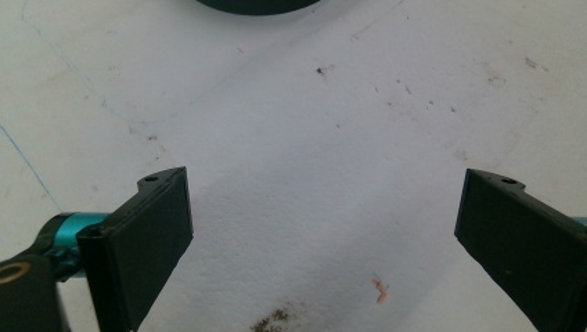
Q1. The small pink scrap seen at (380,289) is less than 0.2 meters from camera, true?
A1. yep

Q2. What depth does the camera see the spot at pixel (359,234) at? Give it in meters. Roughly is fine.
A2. ~0.16 meters

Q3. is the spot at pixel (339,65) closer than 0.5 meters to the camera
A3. yep

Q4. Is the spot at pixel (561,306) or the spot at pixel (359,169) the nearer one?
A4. the spot at pixel (561,306)

